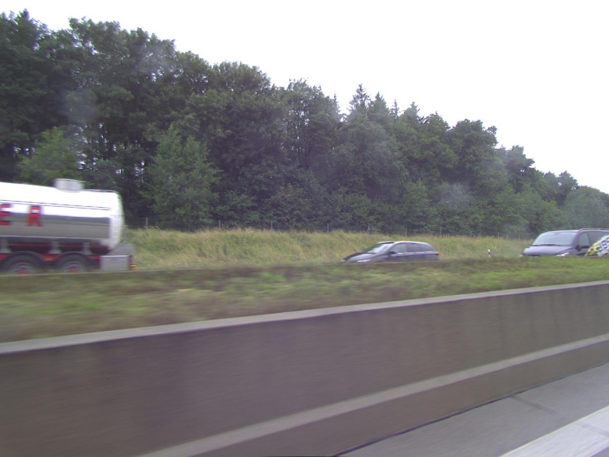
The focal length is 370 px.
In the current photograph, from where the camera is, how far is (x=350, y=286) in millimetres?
4074

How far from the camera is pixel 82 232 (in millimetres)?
12537

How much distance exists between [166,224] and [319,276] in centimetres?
1057

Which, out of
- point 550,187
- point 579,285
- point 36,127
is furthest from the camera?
point 550,187

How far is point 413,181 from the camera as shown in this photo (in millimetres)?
51987

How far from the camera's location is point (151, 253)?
45.1 feet

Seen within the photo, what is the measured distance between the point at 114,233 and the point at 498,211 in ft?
199

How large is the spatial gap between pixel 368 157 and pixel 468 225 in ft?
58.7

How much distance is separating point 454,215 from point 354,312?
54966 millimetres

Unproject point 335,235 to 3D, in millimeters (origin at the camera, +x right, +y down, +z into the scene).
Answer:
(2775, 579, 33478)

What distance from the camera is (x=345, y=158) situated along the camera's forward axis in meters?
48.9

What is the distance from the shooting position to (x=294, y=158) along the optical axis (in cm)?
5083

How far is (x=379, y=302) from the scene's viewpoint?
313cm

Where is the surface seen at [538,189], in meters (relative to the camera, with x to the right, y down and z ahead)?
(47.67, -7.69, 76.35)

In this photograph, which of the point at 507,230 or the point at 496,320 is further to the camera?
the point at 507,230

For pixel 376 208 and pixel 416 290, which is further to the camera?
pixel 376 208

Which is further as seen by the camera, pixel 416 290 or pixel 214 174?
pixel 214 174

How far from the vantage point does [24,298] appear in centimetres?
327

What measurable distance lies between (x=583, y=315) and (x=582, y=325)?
0.75 ft

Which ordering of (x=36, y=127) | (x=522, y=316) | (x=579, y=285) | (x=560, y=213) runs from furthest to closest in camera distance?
1. (x=560, y=213)
2. (x=36, y=127)
3. (x=579, y=285)
4. (x=522, y=316)

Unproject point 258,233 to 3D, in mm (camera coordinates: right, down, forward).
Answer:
(-3687, 379, 30057)

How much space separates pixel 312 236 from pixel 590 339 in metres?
26.9

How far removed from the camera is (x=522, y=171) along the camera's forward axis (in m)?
76.0
